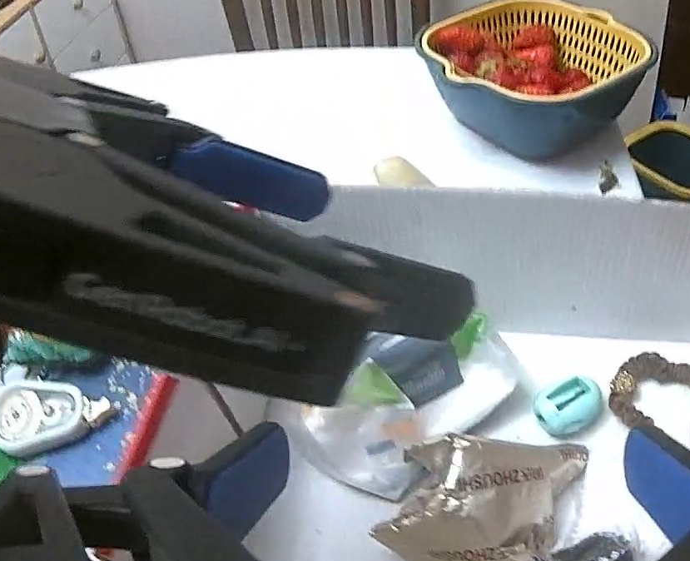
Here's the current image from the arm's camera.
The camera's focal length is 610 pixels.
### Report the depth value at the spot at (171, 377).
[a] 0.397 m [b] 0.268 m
b

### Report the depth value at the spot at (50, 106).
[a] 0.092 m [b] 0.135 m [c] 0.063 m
b

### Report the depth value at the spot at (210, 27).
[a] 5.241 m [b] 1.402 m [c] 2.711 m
b

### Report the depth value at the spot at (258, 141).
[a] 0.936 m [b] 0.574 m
b

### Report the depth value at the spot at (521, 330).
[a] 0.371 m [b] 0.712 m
a

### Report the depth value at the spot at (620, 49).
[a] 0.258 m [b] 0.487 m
b

